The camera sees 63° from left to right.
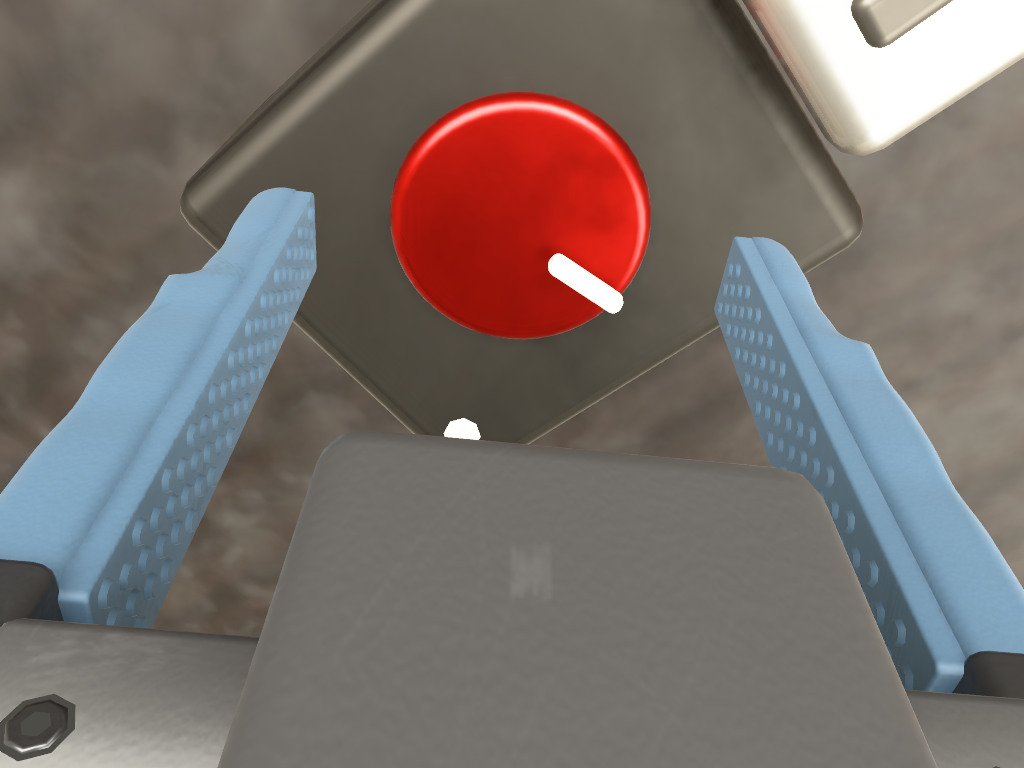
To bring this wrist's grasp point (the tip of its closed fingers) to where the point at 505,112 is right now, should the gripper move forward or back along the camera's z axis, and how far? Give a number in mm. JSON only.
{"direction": "forward", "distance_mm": 26}

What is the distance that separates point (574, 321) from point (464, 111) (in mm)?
61

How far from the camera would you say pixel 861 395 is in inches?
4.67

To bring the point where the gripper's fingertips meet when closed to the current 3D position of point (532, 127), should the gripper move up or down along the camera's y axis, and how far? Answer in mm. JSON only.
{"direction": "up", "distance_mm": 33}

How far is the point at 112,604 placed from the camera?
3.23 inches

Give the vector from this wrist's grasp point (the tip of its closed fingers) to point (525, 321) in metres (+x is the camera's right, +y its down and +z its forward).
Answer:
(0.002, 0.010, 0.056)

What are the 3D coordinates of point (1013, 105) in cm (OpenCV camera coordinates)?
(19.4, -10.8, 32.4)

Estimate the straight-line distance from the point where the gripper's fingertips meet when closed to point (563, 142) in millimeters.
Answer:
44

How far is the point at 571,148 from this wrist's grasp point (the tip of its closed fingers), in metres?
0.044

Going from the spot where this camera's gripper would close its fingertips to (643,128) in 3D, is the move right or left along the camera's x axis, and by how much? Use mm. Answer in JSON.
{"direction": "right", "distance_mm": 29}

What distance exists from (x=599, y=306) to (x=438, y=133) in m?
0.060

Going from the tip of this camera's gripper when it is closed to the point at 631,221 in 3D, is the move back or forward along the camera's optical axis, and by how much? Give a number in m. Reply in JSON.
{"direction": "forward", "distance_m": 0.040}

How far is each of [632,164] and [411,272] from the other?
62 mm

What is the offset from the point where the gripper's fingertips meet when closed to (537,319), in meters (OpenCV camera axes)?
(0.005, 0.009, 0.056)

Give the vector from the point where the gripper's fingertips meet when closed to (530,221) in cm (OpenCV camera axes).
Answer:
(0.3, -1.4, 4.1)

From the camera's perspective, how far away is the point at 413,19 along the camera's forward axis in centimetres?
18.6

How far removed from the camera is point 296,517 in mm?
453

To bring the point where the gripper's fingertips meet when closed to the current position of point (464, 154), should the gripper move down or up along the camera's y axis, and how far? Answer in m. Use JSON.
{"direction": "up", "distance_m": 0.028}

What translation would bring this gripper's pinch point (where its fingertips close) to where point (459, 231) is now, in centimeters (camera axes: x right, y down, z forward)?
(-1.5, -1.2, 4.3)

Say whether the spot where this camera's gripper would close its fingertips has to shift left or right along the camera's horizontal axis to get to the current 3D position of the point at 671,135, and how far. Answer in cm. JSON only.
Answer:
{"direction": "right", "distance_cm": 3.6}
